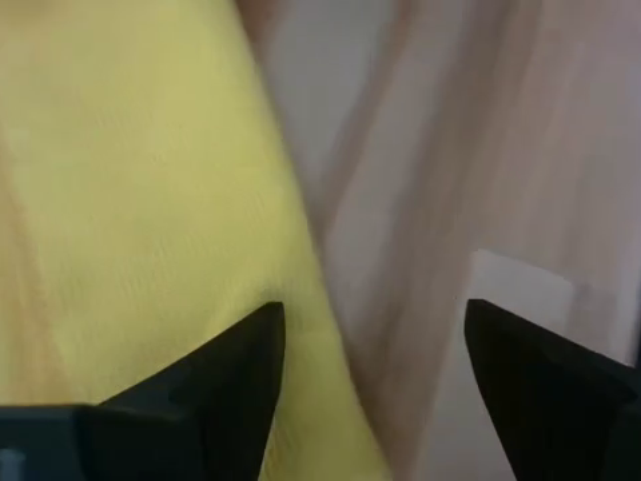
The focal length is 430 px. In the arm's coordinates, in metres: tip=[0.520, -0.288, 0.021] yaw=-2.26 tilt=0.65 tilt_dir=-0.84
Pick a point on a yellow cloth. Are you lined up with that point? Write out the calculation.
Yellow cloth: pixel (104, 231)
Spot straight below the gripper: (361, 326)
Error right in the picture ≈ -0.072 m
Error up in the picture ≈ 0.024 m
Picture right, in the arm's axes = (cos(yaw), sin(yaw)) = (cos(-2.26), sin(-2.26)) = (-0.636, -0.772)
Picture up, in the arm's axes = (-sin(yaw), cos(yaw)) = (0.772, -0.636)
Move = error right × picture right + error up × picture up = -0.072 × (-0.636, -0.772) + 0.024 × (0.772, -0.636) = (0.064, 0.040) m
New position = tip + move = (0.520, -0.288) + (0.064, 0.040) = (0.584, -0.248) m
Length of the move = √(0.064² + 0.040²) = 0.075 m
Lined up (within 0.02 m)? 0.075 ≥ 0.02, so no
